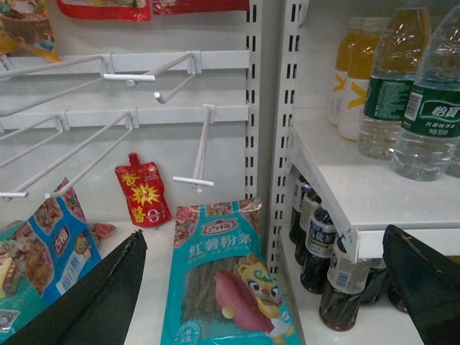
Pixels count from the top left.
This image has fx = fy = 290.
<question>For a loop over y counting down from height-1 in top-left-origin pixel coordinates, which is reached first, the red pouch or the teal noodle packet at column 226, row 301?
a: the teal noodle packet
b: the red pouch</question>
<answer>a</answer>
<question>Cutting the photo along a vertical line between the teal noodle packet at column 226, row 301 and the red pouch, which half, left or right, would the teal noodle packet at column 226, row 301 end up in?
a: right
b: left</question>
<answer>a</answer>
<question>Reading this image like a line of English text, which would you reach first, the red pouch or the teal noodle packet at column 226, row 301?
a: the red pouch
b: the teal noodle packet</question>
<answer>a</answer>
